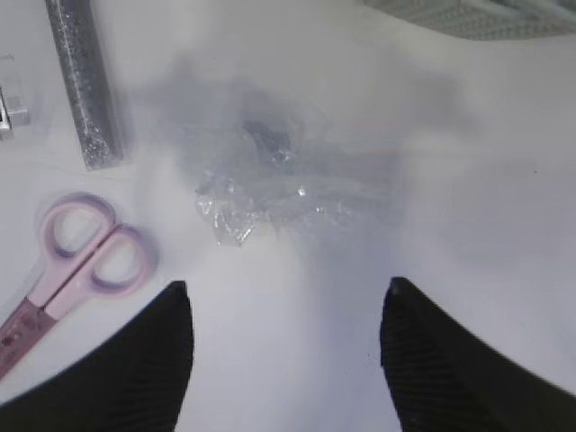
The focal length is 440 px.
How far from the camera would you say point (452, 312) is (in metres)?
0.23

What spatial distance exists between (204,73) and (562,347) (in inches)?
9.31

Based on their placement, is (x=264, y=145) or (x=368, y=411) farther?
(x=368, y=411)

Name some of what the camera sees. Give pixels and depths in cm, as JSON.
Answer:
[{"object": "crumpled plastic sheet", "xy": [274, 193], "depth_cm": 21.5}, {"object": "pink scissors", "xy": [76, 266], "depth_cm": 20.7}, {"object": "silver glue pen", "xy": [84, 85], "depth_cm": 19.1}]

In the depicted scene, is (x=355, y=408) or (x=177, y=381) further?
(x=355, y=408)

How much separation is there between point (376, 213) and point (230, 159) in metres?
0.08

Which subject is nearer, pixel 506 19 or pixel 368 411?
pixel 506 19

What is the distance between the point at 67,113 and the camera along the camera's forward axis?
0.662 ft

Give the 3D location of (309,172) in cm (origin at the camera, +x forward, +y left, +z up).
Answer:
(21.5, -0.9, 1.3)

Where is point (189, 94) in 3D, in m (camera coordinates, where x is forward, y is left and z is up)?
(0.205, 0.047, 0.048)

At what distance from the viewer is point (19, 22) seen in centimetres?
19.5

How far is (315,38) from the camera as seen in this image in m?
0.21

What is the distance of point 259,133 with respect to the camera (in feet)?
0.69

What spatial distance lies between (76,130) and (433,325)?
179 mm

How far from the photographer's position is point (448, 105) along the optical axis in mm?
217

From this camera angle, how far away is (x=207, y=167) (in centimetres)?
21.1

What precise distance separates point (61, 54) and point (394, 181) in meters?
0.16

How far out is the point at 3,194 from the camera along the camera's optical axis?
20.4 centimetres
